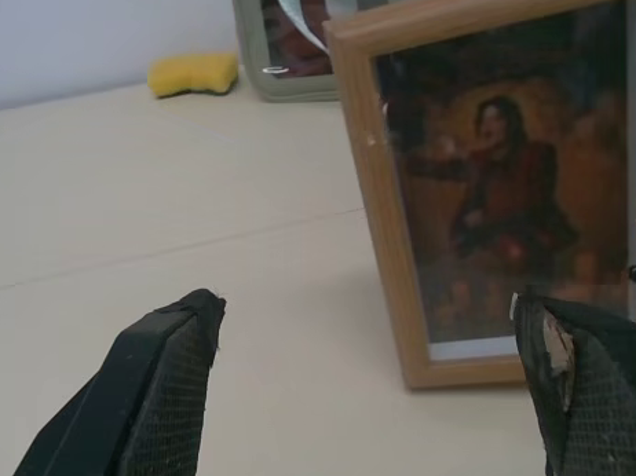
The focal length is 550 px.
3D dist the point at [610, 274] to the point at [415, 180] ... 8.7cm.
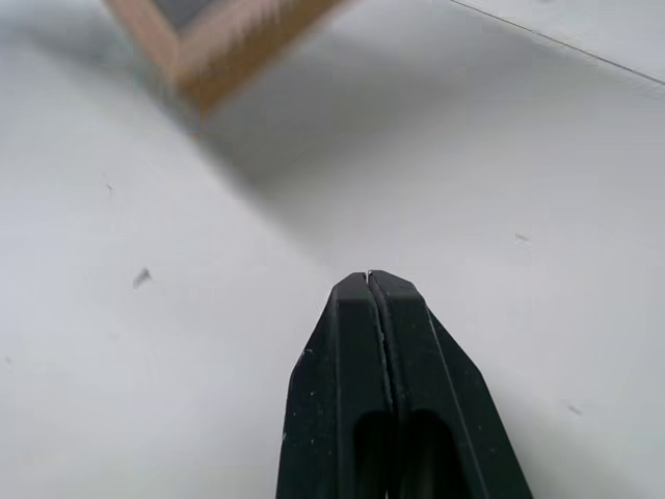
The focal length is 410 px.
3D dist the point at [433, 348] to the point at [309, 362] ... 2.0cm.
